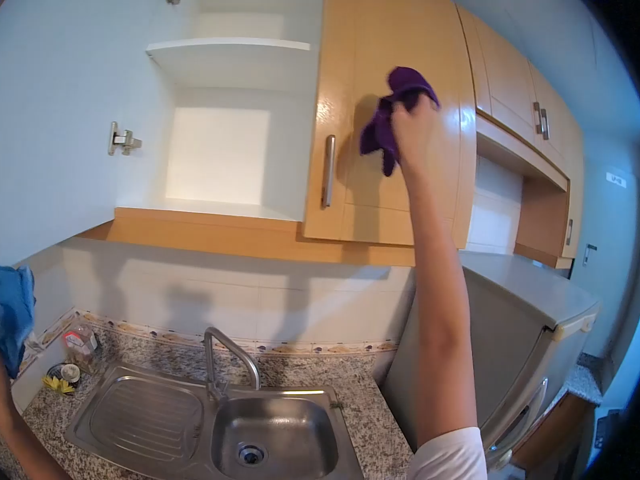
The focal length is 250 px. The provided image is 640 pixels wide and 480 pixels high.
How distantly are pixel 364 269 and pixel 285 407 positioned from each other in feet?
1.960

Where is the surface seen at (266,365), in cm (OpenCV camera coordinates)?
(-18.4, 45.8, 79.3)

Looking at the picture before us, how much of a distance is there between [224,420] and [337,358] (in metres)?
0.475

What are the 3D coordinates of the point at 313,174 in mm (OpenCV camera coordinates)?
(-9, -105, 384)

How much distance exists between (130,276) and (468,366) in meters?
0.881

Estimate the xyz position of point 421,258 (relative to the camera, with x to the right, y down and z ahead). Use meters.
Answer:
(0.124, 0.022, 0.279)

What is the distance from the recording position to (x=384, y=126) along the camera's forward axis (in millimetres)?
295

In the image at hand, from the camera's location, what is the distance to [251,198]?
0.657 metres

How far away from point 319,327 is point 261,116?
708mm

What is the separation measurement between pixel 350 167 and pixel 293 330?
602 millimetres

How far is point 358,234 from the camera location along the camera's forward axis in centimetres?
41.8

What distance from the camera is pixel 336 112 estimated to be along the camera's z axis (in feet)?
1.195

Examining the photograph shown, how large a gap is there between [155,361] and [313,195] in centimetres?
84.7

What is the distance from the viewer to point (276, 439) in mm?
624

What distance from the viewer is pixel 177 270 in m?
0.659

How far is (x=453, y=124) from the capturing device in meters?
0.426

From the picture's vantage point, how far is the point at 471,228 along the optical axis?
886 millimetres

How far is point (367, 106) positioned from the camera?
372 mm
